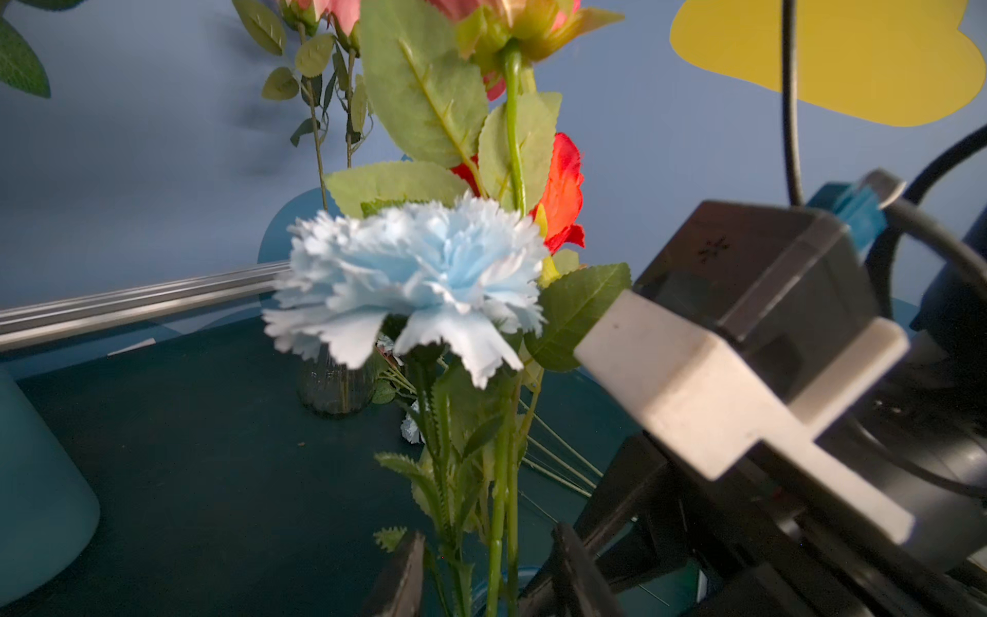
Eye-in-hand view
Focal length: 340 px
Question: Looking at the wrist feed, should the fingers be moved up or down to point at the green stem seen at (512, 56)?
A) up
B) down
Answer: A

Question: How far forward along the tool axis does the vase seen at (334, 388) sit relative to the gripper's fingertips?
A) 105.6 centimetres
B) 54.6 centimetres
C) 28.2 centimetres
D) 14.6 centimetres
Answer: C

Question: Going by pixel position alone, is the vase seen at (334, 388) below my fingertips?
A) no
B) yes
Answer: A

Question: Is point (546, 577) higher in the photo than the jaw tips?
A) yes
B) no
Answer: B

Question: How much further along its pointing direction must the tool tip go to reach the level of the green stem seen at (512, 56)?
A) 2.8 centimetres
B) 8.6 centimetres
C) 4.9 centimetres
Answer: B

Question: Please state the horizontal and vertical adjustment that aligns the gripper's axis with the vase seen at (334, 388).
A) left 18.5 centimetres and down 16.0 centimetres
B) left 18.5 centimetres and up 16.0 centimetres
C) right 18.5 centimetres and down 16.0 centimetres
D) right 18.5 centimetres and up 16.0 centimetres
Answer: A

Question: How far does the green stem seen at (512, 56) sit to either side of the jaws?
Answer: Right 0.9 centimetres

